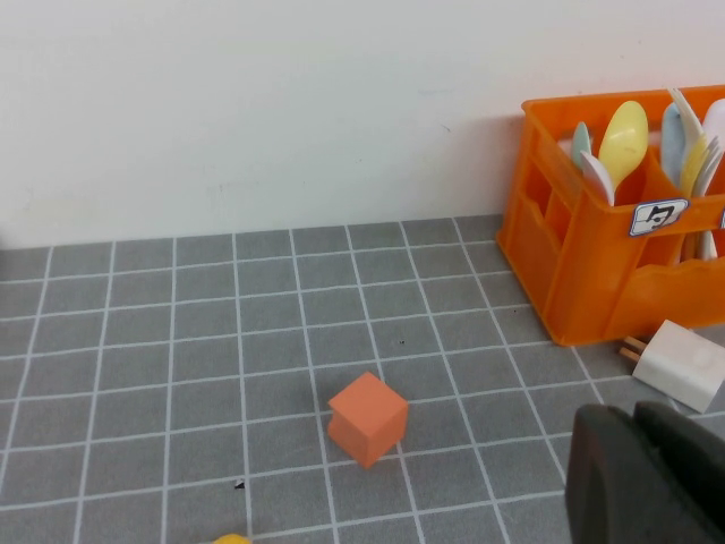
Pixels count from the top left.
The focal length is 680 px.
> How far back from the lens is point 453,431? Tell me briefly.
0.465 metres from the camera.
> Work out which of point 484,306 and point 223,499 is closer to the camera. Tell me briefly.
That would be point 223,499.
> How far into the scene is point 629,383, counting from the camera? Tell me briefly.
Estimated at 0.501 metres.
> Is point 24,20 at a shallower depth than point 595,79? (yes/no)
yes
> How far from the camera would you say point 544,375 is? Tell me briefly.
Roughly 0.504 metres.
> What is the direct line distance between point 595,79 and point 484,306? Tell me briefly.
Close to 0.208 metres.
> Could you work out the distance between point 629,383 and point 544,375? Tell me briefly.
0.061 metres
